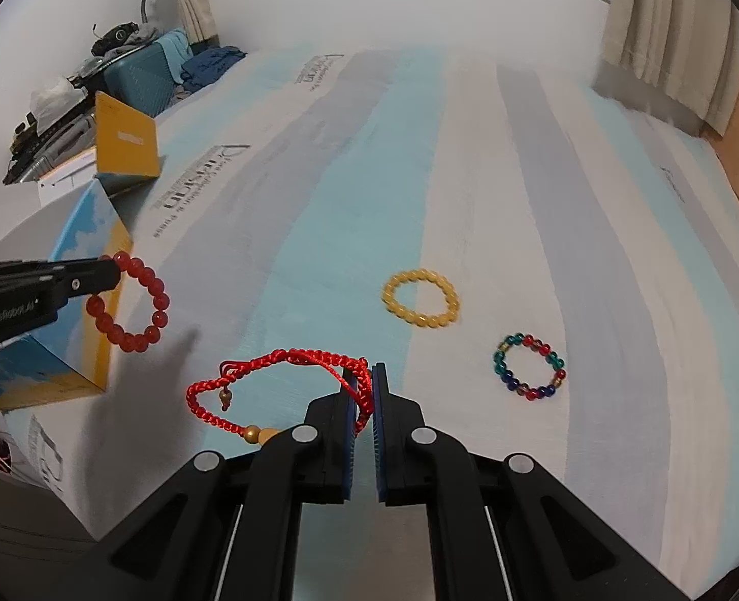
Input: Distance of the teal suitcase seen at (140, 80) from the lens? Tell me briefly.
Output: Estimated at 62.4 cm.
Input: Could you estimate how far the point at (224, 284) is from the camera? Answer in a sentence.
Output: That's 30.0 cm.
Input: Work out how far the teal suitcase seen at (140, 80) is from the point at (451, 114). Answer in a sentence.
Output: It comes to 98.4 cm.
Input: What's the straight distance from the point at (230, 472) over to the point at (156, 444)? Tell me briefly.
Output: approx 22.2 cm
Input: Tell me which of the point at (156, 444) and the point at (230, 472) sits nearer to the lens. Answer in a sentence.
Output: The point at (230, 472) sits closer.
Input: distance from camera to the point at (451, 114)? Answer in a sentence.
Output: I'd estimate 55.4 cm.
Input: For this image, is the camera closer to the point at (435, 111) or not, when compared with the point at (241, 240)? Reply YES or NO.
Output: NO
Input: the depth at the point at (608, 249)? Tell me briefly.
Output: Roughly 33.0 cm.
